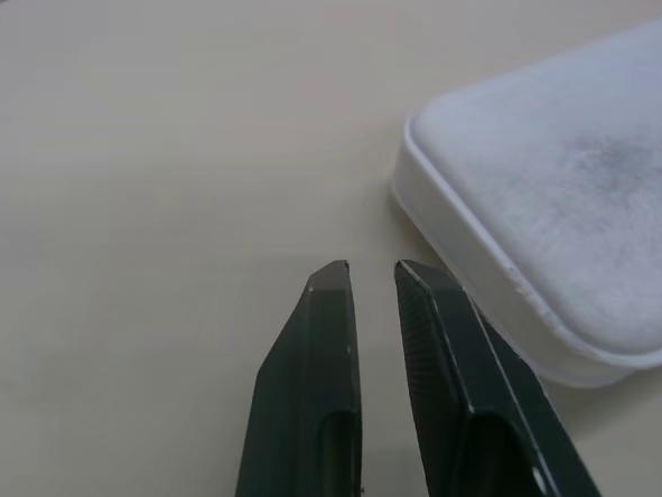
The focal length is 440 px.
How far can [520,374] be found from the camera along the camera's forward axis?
0.205ft

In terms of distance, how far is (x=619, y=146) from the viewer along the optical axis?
0.114m

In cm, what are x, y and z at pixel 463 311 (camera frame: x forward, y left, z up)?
(7.0, -2.1, -1.0)

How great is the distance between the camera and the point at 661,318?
92 millimetres

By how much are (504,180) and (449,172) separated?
13mm

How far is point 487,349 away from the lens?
65 mm

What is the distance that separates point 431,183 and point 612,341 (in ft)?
0.177

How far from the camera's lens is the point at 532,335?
101 millimetres

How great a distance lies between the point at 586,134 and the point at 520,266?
0.151 feet

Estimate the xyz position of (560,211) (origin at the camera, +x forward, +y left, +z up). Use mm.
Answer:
(104, -54, 9)

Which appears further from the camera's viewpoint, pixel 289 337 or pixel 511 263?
pixel 511 263

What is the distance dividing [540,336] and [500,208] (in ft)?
0.100

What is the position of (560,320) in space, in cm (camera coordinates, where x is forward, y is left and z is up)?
(9.4, -4.9, -1.5)

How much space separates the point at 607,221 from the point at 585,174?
0.014m

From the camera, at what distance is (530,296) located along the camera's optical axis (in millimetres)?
97

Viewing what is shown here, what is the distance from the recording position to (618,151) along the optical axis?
0.373 feet

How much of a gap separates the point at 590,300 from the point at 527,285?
0.50 inches

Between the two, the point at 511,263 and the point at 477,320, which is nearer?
the point at 477,320

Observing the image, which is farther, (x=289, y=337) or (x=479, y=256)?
(x=479, y=256)

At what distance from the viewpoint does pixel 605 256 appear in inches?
3.86

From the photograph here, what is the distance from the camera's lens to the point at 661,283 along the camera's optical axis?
95 millimetres
